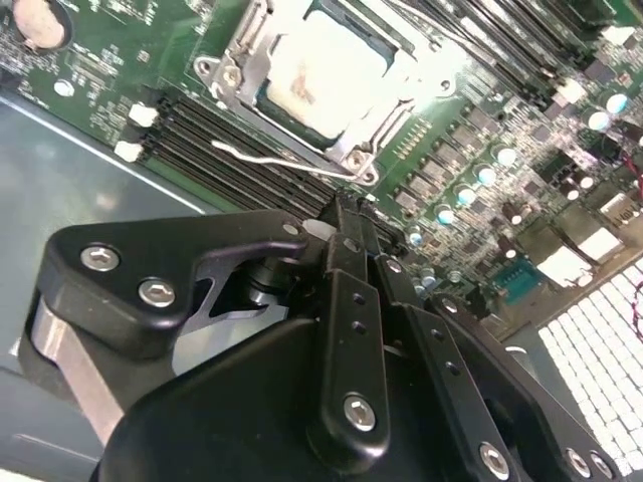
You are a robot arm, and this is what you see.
Question: How far off is the spot at <433, 71> from the spot at <556, 435>? Give it in centimetres.
Answer: Approx. 14.8 cm

Question: What's the distance to the spot at <379, 129> from the camera position? Give it in centimetres.
Answer: Approx. 18.7 cm

Question: the camera and the spot at <433, 71> more than 8.2 cm apart? Answer yes or no.
Answer: Yes

Question: Quick one: the spot at <52, 181> nearer the lens than the spot at <334, 363>? Answer yes or no.
Answer: No

